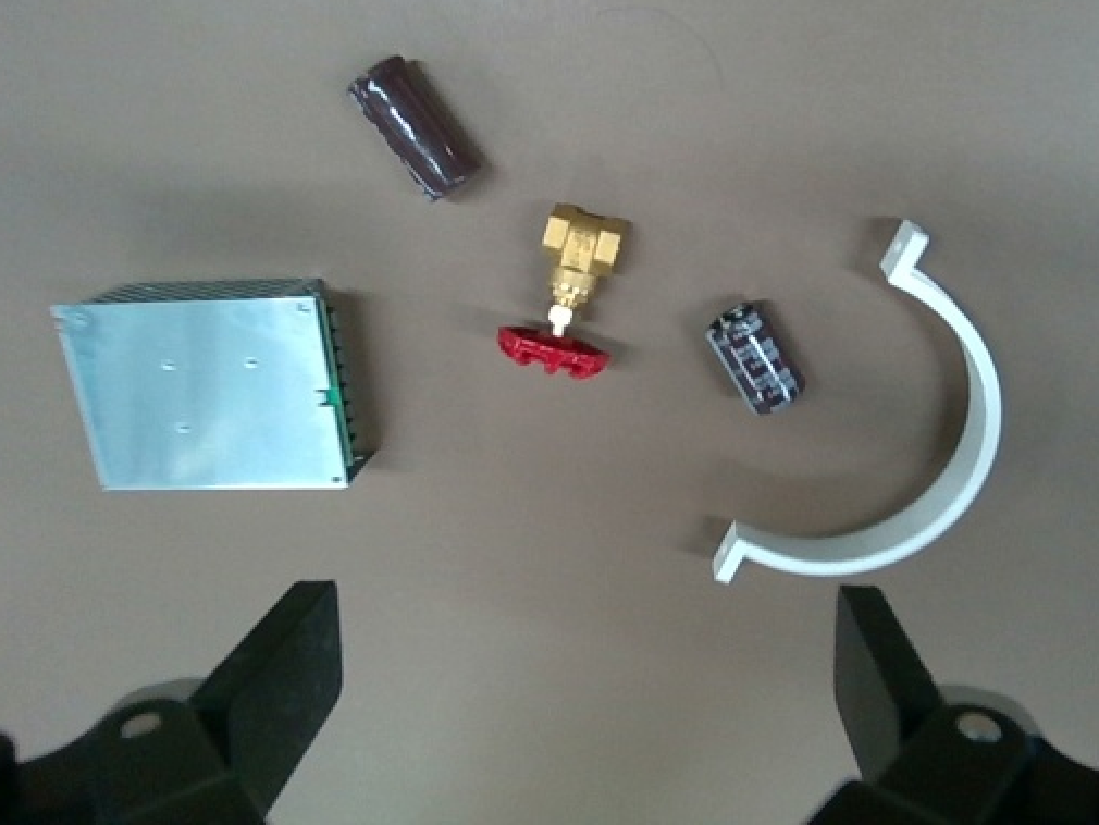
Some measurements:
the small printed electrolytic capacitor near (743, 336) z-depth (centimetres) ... 38.4
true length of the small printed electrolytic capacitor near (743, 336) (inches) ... 2.0
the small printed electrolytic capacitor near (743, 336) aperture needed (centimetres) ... 2.8
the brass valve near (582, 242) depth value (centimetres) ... 38.2
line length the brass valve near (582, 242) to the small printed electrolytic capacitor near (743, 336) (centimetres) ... 8.4
